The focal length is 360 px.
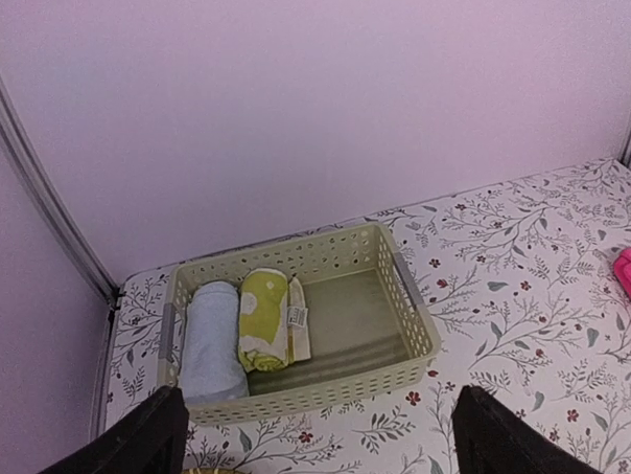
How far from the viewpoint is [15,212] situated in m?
0.371

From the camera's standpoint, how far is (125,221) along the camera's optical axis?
0.511 m

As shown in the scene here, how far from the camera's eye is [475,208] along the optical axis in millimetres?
582

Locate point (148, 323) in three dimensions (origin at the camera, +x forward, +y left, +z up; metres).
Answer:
(0.494, 0.254, -0.133)

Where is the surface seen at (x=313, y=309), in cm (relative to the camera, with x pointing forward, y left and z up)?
(47.6, 0.2, -9.8)

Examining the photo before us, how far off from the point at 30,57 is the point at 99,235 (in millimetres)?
303

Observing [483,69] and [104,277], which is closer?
[483,69]

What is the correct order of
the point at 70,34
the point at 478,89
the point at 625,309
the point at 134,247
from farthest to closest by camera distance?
1. the point at 134,247
2. the point at 478,89
3. the point at 625,309
4. the point at 70,34

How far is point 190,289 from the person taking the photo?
0.469 m

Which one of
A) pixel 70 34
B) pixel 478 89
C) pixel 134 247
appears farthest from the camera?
pixel 134 247

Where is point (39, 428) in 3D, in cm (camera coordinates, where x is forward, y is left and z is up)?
(30.6, 34.3, -24.0)

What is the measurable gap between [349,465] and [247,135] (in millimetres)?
428

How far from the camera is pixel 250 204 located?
0.547 meters

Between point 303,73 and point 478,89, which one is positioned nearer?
point 303,73

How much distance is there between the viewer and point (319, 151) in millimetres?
513

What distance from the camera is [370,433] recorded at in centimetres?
34.4

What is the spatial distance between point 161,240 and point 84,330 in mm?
201

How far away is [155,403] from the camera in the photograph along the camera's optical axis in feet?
0.268

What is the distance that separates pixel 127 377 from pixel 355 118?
0.491m

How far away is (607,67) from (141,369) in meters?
0.990

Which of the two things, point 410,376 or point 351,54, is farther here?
point 351,54

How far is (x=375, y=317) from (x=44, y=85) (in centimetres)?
54.2

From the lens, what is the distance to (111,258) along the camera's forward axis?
549 millimetres
